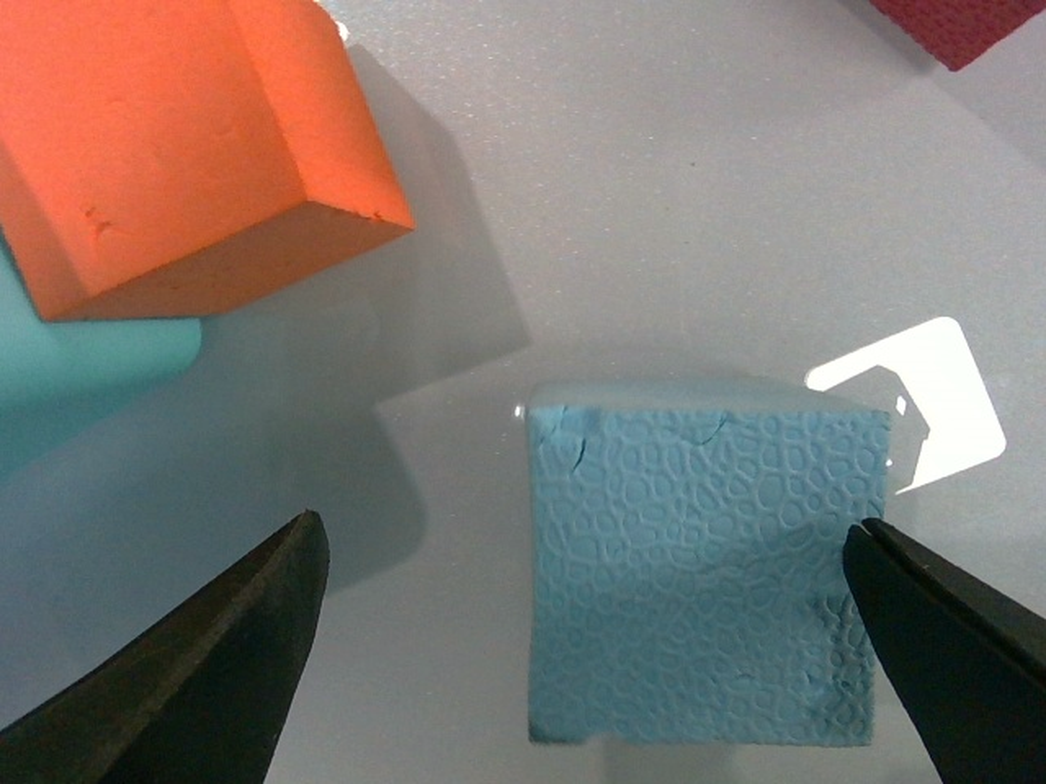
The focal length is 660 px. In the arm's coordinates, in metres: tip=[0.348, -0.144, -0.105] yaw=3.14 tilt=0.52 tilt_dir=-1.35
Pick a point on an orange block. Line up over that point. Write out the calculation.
Orange block: at (180, 147)
Where the gripper would land: (579, 538)
Offset right in the picture ≈ -0.071 m
Offset up in the picture ≈ 0.064 m
Picture right, in the arm's axes = (cos(yaw), sin(yaw)) = (cos(3.14), sin(3.14)) = (-1.000, 0.002)
Picture up, in the arm's axes = (-sin(yaw), cos(yaw)) = (-0.002, -1.000)
Move = offset right × picture right + offset up × picture up = -0.071 × (-1.000, 0.002) + 0.064 × (-0.002, -1.000) = (0.071, -0.064) m
Goal = tip + move = (0.348, -0.144) + (0.071, -0.064) = (0.419, -0.208) m
Distance to move = √(0.071² + (-0.064)²) = 0.096 m
Lined up before the move (within 0.02 m)? 0.096 ≥ 0.02, so no
